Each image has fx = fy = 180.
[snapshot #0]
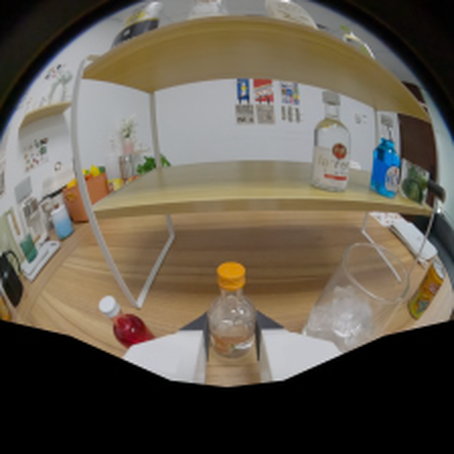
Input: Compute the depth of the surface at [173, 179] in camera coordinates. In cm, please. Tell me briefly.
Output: Roughly 20.5cm.
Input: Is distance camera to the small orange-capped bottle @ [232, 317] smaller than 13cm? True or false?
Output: true
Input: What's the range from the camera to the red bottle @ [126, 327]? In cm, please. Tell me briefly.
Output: The camera is 12.2cm from the red bottle @ [126, 327].
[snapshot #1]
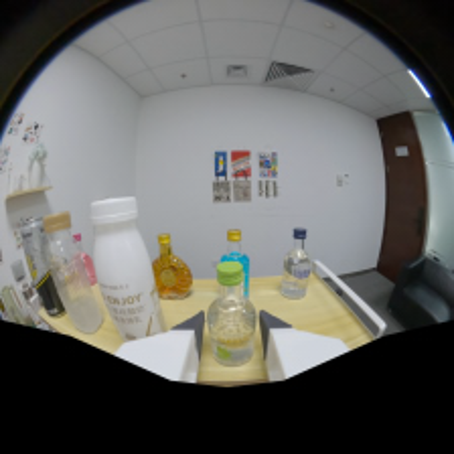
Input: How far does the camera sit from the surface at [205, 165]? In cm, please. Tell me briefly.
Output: It's about 181.6cm away.
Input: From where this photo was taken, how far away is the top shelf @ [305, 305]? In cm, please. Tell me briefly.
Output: Maybe 21.0cm.
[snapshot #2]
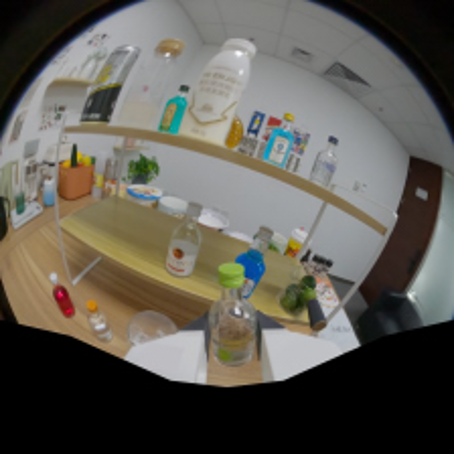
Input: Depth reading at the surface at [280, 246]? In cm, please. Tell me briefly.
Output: Roughly 64.5cm.
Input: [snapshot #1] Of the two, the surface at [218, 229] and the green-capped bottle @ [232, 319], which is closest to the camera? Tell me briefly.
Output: the green-capped bottle @ [232, 319]
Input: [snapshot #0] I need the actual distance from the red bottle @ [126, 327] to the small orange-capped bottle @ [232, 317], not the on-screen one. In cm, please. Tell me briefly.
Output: About 10.2cm apart.
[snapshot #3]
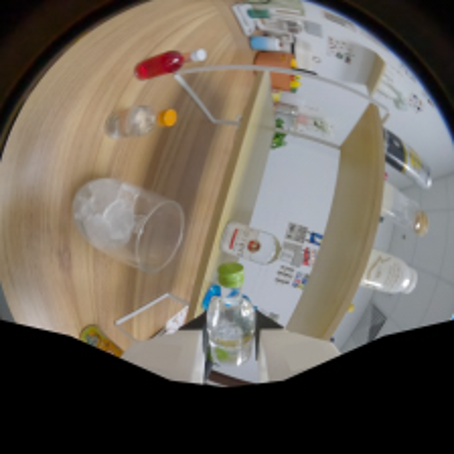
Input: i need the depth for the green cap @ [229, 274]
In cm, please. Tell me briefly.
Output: Maybe 10.1cm.
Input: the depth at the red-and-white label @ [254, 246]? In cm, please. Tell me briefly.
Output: I'd estimate 19.2cm.
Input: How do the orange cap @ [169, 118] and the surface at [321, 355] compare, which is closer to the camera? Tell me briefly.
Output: The surface at [321, 355].
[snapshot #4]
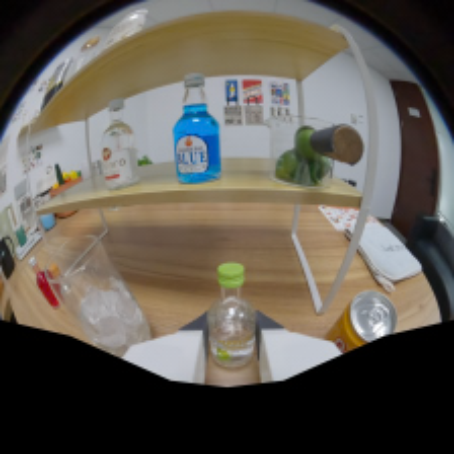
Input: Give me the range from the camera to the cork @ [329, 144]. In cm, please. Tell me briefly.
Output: I'd say 6.8cm.
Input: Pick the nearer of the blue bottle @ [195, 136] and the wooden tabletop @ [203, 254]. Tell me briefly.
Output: The blue bottle, it seems.
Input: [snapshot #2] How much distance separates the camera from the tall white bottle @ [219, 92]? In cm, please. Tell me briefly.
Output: It's 13.2cm away.
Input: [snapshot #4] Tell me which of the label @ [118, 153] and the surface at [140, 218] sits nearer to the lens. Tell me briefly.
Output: It's the label @ [118, 153].
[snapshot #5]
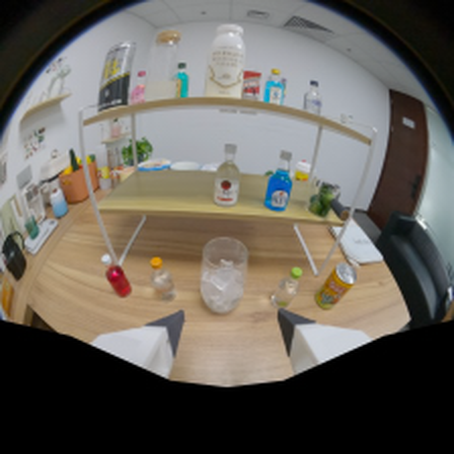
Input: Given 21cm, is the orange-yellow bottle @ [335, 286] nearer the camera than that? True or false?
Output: false
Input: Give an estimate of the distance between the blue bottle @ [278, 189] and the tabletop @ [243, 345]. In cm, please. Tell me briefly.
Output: I'd say 26.3cm.
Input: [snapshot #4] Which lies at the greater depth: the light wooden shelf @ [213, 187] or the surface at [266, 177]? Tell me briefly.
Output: My answer is the surface at [266, 177].
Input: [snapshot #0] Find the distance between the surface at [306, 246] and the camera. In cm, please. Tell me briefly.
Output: I'd estimate 33.3cm.
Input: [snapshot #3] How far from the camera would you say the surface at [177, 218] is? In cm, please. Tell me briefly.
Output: 15.6cm.
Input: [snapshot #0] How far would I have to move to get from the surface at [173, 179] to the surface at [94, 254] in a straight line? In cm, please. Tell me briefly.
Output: Somewhere around 31.3cm.
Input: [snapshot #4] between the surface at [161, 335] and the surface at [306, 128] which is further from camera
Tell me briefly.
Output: I think the surface at [161, 335].
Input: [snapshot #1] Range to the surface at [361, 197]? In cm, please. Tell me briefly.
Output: I'd say 187.4cm.
